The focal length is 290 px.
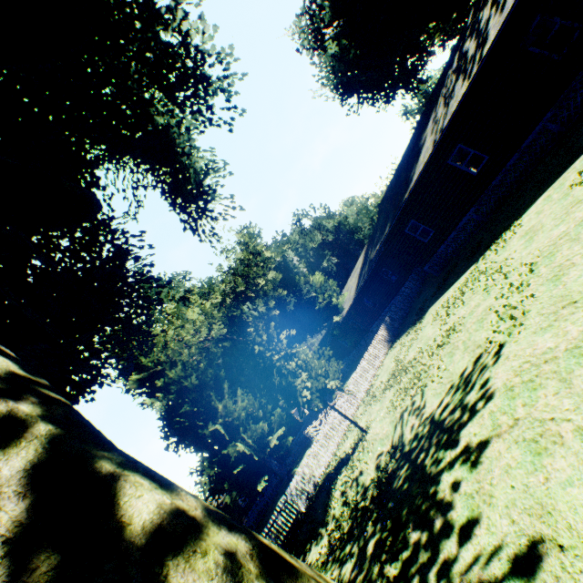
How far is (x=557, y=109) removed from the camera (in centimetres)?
1223

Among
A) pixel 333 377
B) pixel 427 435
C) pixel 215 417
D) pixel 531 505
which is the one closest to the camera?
pixel 531 505

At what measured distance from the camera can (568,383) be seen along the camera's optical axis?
4258 millimetres

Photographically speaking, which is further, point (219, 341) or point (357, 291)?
point (219, 341)

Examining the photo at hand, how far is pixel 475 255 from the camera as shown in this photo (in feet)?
46.6

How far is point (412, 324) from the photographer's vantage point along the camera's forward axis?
1811cm

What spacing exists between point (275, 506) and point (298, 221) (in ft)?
127

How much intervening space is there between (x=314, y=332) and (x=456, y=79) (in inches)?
1179

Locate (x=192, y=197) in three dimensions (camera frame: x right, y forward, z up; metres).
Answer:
(-5.43, 16.02, 5.18)

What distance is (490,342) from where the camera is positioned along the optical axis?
7332 millimetres

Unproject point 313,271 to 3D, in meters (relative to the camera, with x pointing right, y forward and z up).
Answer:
(3.47, 45.31, 3.04)

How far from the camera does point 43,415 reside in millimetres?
2184

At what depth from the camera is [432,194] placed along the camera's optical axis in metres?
17.2

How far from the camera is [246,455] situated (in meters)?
26.7

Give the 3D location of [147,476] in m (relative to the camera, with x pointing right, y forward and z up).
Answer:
(-1.05, 2.11, -1.34)

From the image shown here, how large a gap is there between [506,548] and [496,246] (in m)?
11.0

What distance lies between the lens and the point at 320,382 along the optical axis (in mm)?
13133

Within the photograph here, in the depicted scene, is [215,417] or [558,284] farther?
[215,417]

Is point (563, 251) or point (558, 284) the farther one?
point (563, 251)

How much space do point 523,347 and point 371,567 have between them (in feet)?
18.8

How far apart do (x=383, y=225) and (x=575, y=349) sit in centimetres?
1706

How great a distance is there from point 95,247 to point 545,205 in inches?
866

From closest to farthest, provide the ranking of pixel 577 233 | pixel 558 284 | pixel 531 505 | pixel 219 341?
pixel 531 505, pixel 558 284, pixel 577 233, pixel 219 341
